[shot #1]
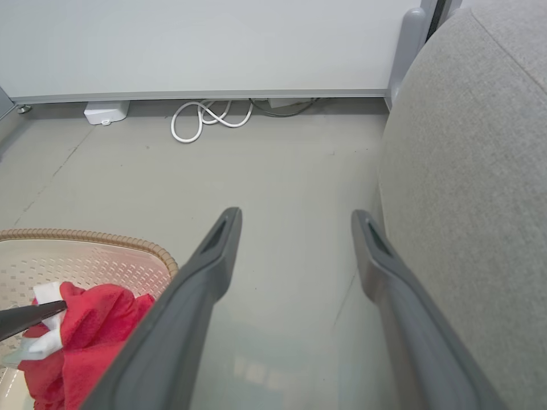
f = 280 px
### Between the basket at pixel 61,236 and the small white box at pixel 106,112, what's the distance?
approximately 501 millimeters

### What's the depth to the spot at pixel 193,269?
approximately 80 millimeters

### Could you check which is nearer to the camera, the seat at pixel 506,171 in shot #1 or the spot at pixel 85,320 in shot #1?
the seat at pixel 506,171 in shot #1

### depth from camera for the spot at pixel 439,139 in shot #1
approximately 209 millimeters

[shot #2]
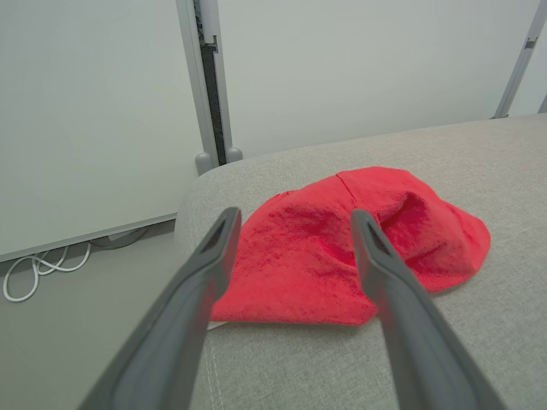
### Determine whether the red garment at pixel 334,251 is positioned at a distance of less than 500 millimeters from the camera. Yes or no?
yes

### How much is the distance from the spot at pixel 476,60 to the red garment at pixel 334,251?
approximately 1004 millimeters

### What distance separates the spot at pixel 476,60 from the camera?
approximately 822 millimeters

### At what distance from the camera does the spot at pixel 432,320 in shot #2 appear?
approximately 59 millimeters

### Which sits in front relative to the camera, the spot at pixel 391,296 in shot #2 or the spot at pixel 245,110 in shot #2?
the spot at pixel 391,296 in shot #2

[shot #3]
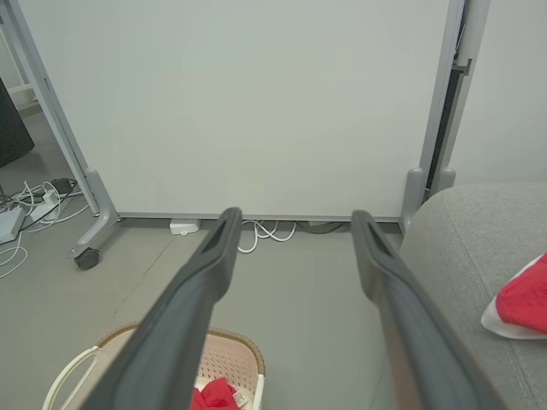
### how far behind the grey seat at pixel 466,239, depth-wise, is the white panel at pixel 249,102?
approximately 352 millimeters

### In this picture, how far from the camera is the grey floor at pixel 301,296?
approximately 696 millimeters

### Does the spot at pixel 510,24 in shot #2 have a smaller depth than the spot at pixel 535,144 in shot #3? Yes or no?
no

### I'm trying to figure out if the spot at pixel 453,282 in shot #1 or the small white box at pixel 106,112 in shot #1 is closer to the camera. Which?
the spot at pixel 453,282 in shot #1

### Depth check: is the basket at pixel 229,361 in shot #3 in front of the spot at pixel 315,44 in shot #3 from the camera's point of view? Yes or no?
yes

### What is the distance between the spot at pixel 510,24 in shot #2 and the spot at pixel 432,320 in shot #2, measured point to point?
approximately 1180 millimeters

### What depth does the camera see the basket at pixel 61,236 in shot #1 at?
approximately 336 millimeters

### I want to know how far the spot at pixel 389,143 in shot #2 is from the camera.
approximately 469 millimeters

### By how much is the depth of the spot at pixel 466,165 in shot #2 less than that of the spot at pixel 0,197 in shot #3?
919 millimeters

